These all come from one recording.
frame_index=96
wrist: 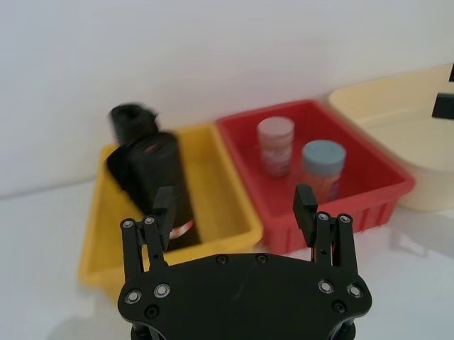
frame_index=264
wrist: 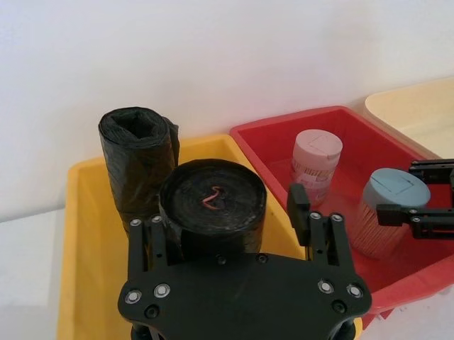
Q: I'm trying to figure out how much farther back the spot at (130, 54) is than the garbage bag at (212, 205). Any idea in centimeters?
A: 12.3
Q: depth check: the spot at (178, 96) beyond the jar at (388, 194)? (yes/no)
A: Yes
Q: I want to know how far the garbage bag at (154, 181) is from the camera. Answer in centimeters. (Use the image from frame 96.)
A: 24.0
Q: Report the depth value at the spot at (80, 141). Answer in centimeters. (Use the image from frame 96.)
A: 40.9
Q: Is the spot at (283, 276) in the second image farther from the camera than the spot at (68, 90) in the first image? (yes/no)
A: No
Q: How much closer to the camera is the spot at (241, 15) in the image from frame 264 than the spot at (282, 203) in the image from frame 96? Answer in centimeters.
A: 12.8
